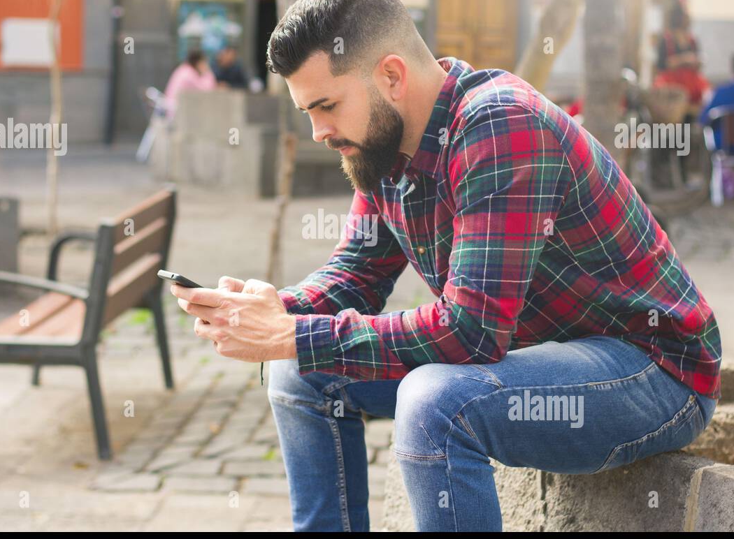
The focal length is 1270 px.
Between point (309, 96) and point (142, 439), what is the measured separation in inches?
106

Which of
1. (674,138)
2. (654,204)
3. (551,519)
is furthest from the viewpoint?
(674,138)

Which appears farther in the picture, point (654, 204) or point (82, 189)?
point (82, 189)

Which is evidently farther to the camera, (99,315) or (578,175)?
(99,315)

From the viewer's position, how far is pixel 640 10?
14.8 metres

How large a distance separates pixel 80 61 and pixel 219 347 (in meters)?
16.8

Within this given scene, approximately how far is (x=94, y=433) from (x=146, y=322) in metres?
2.33

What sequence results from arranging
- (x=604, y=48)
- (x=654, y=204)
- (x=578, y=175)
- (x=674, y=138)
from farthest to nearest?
(x=674, y=138)
(x=654, y=204)
(x=604, y=48)
(x=578, y=175)

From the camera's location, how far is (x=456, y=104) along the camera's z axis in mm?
2711

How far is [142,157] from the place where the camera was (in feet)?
57.5

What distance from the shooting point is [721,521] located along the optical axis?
2.61 m

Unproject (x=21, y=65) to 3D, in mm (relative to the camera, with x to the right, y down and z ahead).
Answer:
(-4992, -2943, 18220)

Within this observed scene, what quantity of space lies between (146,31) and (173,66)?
666mm

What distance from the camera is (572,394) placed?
2595 millimetres

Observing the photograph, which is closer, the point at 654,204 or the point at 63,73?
the point at 654,204

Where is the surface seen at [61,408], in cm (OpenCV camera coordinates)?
(-133, 60, 550)

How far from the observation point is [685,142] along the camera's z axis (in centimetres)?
1168

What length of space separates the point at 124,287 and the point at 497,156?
3.00m

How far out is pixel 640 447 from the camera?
8.92 ft

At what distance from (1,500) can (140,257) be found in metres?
1.40

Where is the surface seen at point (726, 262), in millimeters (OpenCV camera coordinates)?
(2594, -53, 9222)

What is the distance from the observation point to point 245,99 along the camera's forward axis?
13019 mm

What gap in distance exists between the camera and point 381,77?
2.71m
